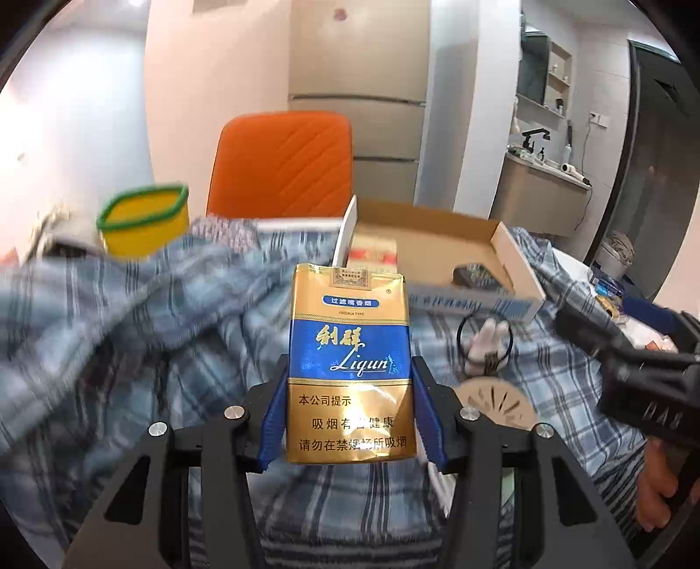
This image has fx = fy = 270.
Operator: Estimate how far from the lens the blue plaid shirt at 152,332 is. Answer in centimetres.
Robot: ~15.2 cm
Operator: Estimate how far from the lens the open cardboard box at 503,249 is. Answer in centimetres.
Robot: ~35.1 cm
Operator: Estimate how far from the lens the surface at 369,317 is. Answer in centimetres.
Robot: ~11.5 cm
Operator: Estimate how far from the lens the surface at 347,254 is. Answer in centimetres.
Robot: ~31.8 cm
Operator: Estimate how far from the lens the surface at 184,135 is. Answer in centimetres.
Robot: ~112.6 cm
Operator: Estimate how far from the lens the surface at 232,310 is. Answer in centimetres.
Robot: ~22.3 cm
